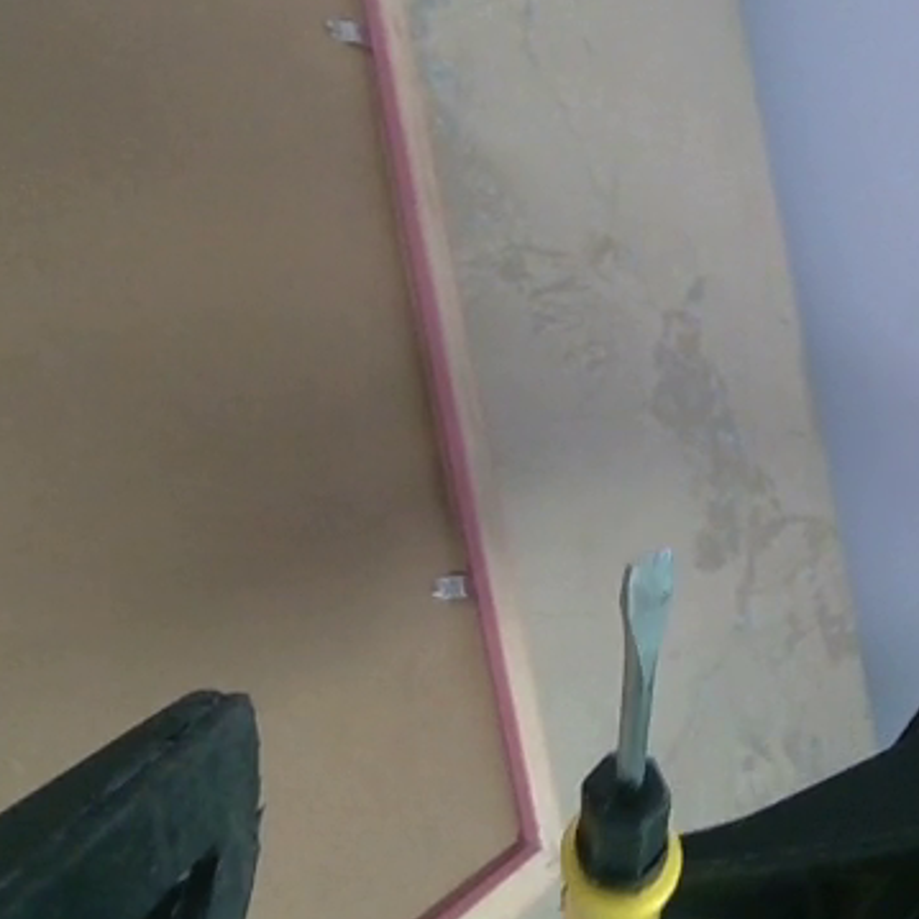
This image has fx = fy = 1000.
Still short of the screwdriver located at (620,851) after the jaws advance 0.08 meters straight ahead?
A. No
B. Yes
A
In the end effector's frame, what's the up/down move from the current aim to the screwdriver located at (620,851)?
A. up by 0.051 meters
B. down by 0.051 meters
B
